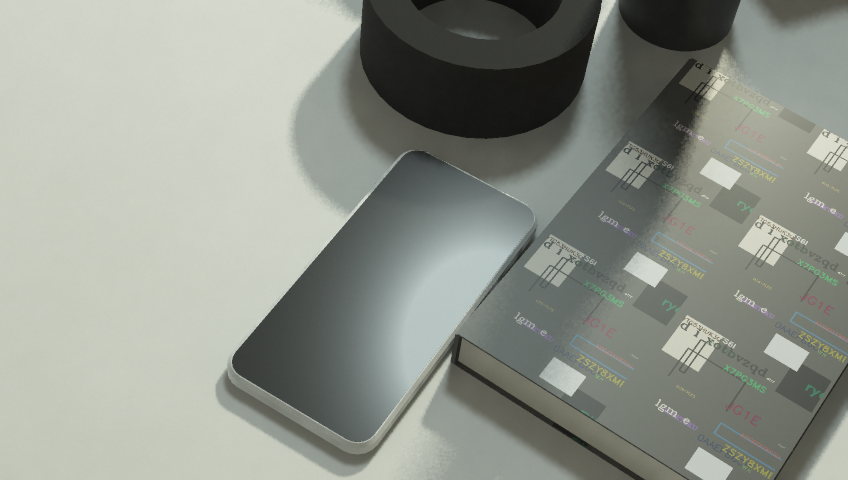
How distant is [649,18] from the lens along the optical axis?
29.98 inches

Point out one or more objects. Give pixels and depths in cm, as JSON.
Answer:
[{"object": "phone", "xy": [382, 301], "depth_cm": 65.4}]

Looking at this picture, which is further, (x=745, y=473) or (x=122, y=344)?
(x=122, y=344)

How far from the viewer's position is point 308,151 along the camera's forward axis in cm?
71.1

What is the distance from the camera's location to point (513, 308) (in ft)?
2.099

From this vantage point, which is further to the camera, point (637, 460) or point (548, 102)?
point (548, 102)

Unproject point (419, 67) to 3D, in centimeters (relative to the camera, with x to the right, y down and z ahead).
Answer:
(-0.2, -7.9, 69.8)

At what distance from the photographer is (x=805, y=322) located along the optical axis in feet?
2.125

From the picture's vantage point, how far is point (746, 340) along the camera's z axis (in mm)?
640

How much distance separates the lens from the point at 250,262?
671 mm

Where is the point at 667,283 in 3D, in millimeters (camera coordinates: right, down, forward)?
(104, 19, 654)

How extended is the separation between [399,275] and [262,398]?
84 mm

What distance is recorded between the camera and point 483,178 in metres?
0.710

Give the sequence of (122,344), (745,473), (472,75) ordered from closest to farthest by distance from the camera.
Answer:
1. (745,473)
2. (122,344)
3. (472,75)

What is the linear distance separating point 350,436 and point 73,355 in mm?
122

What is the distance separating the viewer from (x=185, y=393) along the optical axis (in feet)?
2.063

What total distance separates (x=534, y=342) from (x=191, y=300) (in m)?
0.149

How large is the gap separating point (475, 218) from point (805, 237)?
14.6cm
